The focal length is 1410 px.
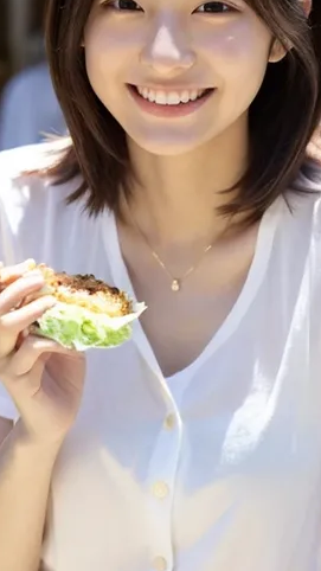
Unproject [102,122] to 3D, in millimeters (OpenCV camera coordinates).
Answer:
(-85, -239, 2068)

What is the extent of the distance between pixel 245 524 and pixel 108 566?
20cm

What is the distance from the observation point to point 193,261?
2.03m

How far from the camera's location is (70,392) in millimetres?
1841

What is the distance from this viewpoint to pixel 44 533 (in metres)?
1.95

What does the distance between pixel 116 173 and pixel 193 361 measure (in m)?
0.35

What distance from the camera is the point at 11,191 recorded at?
6.81 ft

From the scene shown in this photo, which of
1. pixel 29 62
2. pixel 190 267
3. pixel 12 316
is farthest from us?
pixel 29 62

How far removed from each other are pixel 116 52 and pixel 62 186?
310mm

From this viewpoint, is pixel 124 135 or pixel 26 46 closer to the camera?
pixel 124 135

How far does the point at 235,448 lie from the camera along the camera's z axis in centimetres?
187

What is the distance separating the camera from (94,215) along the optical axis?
205 centimetres

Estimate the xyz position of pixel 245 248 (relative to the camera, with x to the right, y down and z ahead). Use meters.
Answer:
(0.12, -0.05, 2.01)

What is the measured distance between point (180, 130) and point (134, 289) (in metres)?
0.27

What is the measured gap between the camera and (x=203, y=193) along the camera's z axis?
2.06m

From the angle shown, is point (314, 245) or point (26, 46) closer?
point (314, 245)

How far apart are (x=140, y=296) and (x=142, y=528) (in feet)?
1.11

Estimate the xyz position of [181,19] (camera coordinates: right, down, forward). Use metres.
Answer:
(0.03, -0.34, 1.82)

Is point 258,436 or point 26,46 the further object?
point 26,46

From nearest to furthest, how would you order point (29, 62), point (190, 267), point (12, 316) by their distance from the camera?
point (12, 316), point (190, 267), point (29, 62)

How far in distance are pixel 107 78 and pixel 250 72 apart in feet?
0.62

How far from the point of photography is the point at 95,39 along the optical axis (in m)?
1.88

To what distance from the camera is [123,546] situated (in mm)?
1882
